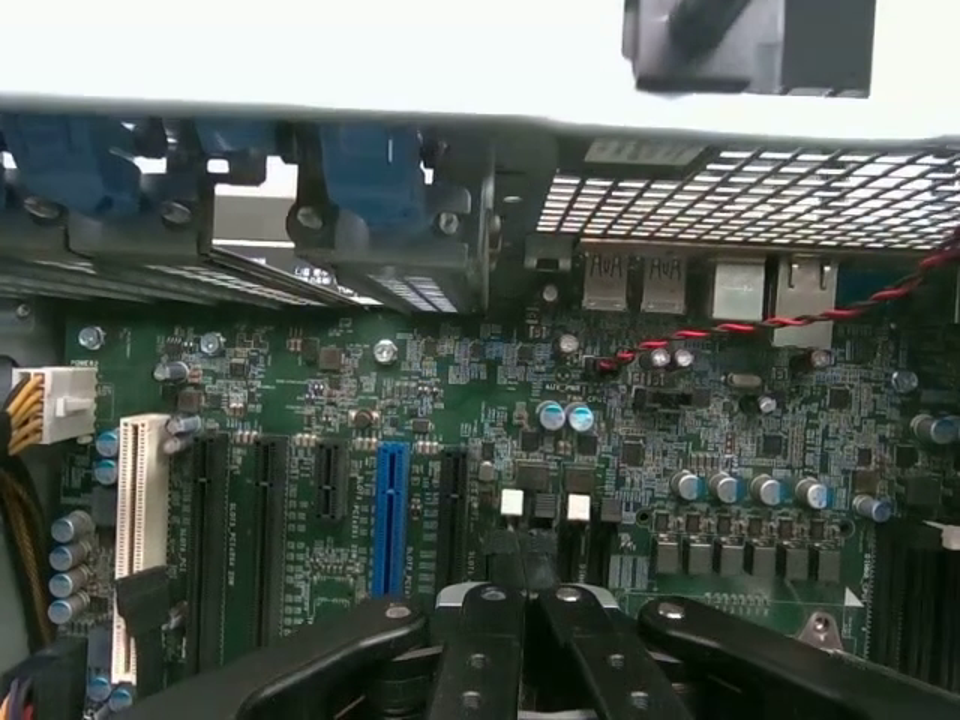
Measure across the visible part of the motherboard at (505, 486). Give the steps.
True size ~ 27.8 cm
Edge pixels: (61, 493), (886, 481)
Size in the image = sqrt((886 - 61)**2 + (493 - 481)**2) = 825 px
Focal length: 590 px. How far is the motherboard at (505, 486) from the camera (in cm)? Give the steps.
Depth = focal length * true size / size in the image = 590 * 27.8 / 825 = 19.9 cm
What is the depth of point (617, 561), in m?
0.20
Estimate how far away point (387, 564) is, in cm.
19.1
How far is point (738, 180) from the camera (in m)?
0.10
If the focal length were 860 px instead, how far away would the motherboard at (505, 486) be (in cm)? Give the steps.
Depth = focal length * true size / size in the image = 860 * 27.8 / 825 = 29.0 cm
